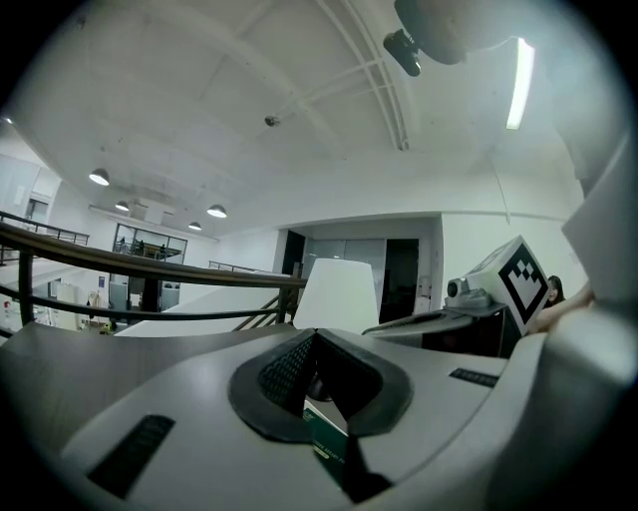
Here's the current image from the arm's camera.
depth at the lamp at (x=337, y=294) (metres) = 0.30
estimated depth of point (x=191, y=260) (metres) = 5.51
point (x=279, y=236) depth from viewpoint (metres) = 4.10
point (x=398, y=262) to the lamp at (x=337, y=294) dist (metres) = 4.24
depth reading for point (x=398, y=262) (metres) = 3.90
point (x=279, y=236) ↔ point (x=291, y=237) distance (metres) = 0.54
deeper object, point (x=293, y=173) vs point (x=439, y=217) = point (x=293, y=173)
